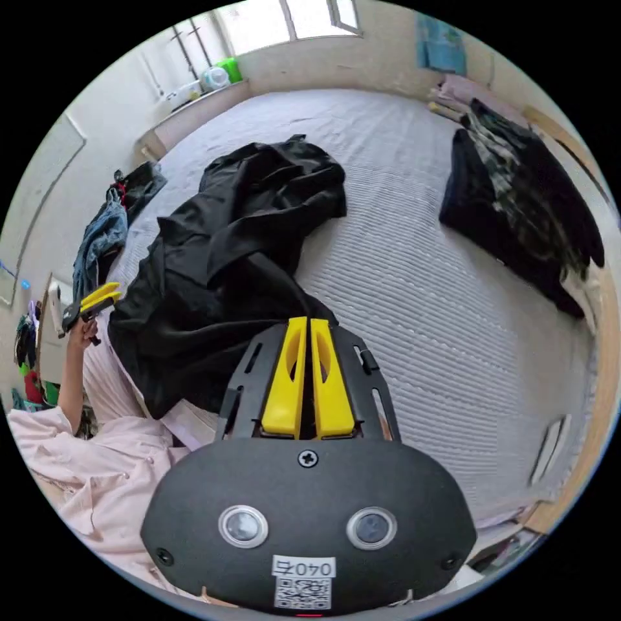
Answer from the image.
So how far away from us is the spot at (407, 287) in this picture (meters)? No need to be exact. 0.24 m
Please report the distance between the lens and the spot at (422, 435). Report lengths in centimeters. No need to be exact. 19 cm
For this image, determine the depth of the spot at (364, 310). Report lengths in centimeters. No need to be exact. 25 cm
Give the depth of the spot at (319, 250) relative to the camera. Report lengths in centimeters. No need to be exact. 28 cm
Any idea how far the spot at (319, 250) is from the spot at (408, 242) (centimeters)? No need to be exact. 15 cm
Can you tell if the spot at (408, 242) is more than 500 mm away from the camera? Nope
